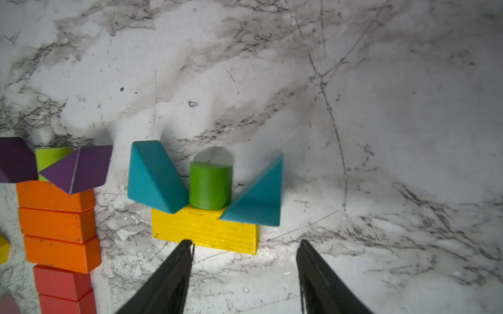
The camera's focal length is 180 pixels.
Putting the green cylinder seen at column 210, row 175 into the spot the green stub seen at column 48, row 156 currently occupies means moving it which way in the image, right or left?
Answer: left
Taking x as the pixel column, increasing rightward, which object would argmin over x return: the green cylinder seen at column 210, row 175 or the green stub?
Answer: the green stub
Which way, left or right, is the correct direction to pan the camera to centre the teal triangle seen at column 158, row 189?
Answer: left
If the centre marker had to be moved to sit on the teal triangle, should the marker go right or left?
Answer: left
